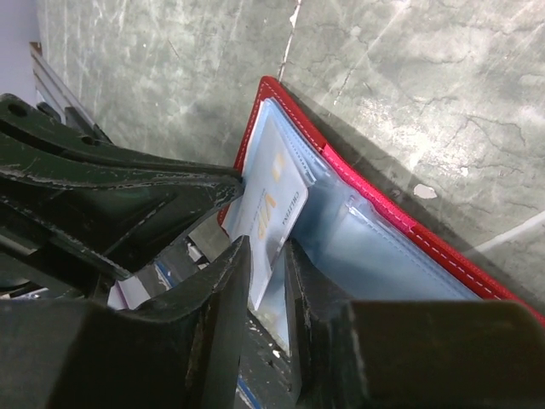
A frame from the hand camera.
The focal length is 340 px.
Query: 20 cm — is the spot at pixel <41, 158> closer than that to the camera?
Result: yes
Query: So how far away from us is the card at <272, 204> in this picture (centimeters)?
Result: 15.7 cm
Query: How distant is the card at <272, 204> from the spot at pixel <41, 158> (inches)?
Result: 4.1 in
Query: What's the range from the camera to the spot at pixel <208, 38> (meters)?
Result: 0.193 m
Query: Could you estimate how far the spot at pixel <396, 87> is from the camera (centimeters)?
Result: 11.9 cm
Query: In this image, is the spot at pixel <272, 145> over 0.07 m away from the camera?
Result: yes
